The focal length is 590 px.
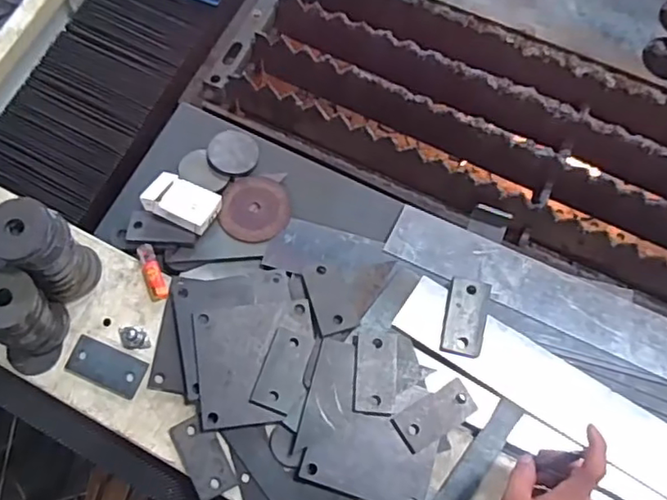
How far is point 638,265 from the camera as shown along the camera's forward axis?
87.3cm

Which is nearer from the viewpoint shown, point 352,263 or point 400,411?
point 400,411

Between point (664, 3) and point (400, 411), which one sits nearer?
point (400, 411)

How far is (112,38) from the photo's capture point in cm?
93.5

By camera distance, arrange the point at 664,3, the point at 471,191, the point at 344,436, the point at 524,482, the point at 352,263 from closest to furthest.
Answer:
the point at 524,482
the point at 344,436
the point at 352,263
the point at 471,191
the point at 664,3

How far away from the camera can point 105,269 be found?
30.33 inches

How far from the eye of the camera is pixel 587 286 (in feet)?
2.694

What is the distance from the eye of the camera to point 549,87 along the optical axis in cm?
93.9

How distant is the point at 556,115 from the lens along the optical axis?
925 millimetres

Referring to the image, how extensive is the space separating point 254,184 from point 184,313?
8.63 inches

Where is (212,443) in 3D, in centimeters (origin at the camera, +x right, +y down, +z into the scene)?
(-15.0, 24.0, 70.1)

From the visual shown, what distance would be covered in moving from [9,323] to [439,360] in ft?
1.702

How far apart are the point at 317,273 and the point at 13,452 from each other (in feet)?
3.731

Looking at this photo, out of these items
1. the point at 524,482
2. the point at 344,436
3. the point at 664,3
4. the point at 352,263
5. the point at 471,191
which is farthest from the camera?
the point at 664,3

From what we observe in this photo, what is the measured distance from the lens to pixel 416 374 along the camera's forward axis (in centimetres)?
73.7

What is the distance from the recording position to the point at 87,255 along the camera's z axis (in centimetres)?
73.9

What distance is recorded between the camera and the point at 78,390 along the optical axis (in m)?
0.715

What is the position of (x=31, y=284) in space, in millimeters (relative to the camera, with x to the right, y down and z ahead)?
(-342, 39, 635)

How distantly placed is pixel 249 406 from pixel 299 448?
0.080 metres

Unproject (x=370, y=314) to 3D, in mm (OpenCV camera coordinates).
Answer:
(45, 85, 759)

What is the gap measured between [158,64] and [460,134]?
1.542 feet

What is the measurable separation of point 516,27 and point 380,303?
493 millimetres

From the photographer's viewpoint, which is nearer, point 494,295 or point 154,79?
point 494,295
